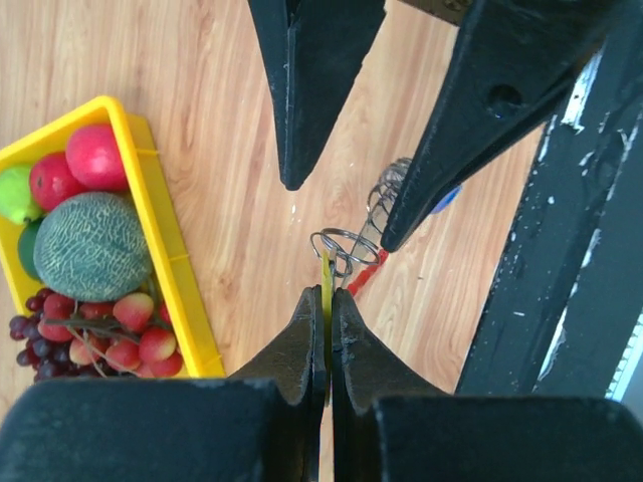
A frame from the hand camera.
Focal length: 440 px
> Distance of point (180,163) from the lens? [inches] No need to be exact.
Approximately 20 in
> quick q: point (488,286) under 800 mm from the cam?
Yes
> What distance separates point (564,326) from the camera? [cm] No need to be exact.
Approximately 38 cm
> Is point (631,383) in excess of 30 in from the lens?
No
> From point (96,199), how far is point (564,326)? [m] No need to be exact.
Approximately 0.47 m
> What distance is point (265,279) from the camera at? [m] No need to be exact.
Approximately 0.49 m
